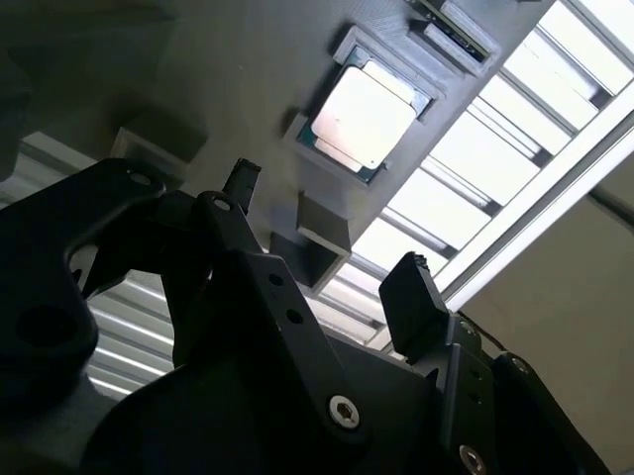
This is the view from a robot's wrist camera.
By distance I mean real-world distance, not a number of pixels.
Prompt: distance point (603, 303) and point (275, 157)
Response: ~153.2 cm

Prompt: Now find how far point (368, 289) is from point (403, 237).
Response: ~4.7 cm

Prompt: What is the distance between point (30, 156) and point (480, 361), measured point to point?
Response: ~25.3 cm

Prompt: Which is the far one, point (480, 361) or point (275, 157)?
Response: point (275, 157)

